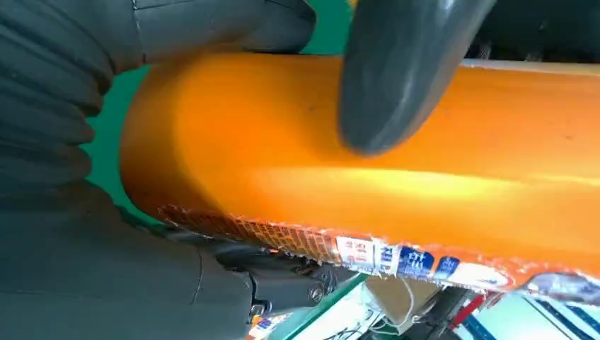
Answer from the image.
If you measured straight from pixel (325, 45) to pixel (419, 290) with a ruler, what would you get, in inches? Approximately 25.2 inches
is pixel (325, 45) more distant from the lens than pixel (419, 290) No
